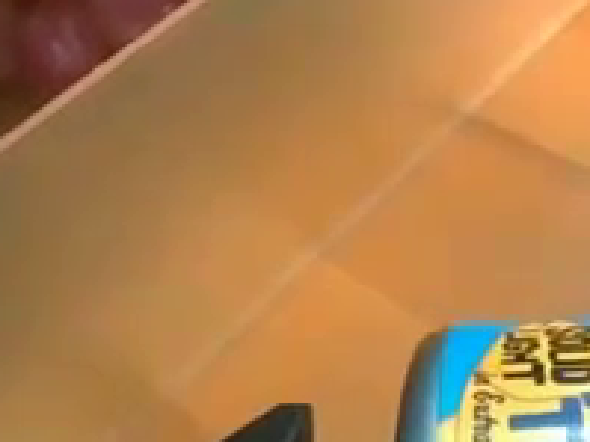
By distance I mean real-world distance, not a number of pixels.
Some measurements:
distance from point (226, 330) to point (547, 173) - 8 cm
depth at point (161, 336) - 19 cm
camera depth of point (226, 330) - 20 cm
point (514, 132) depth (from camera) - 22 cm
point (197, 372) depth (from camera) - 19 cm
more distant: point (547, 173) or point (197, 120) - point (547, 173)
point (191, 440) observed depth - 19 cm
